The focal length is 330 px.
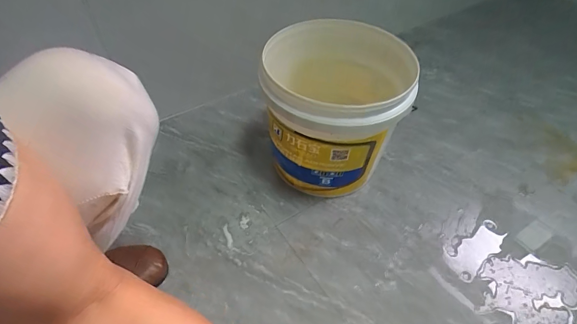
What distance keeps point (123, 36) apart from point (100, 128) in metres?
0.518

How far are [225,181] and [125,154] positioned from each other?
1.310 feet

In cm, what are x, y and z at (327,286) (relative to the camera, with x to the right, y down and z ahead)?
(6.4, 20.6, 53.7)

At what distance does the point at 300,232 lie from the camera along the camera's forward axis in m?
0.599

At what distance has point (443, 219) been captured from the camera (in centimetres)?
62.2

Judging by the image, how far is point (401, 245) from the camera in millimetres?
589

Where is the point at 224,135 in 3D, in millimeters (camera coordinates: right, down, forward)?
(-145, -61, 746)

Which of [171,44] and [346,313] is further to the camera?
[171,44]

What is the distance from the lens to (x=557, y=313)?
1.703 feet

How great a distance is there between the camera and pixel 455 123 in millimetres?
811

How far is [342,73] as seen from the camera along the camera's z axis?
2.295 feet

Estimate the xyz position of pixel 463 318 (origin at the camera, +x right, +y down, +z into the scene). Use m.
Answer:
(0.276, 0.247, 0.513)

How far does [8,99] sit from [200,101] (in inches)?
21.28

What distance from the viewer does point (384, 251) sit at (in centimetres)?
57.7

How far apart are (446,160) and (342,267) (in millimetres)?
351

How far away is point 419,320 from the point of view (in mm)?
506

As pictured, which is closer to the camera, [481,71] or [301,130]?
[301,130]

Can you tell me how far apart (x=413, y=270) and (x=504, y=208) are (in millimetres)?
244

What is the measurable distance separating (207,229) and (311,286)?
0.213 m

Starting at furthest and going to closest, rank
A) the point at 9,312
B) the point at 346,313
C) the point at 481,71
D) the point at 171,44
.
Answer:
1. the point at 481,71
2. the point at 171,44
3. the point at 346,313
4. the point at 9,312

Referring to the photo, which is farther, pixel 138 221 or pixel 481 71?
pixel 481 71

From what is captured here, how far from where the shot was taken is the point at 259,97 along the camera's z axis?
0.856 m

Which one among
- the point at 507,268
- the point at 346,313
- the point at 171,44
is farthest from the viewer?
the point at 171,44
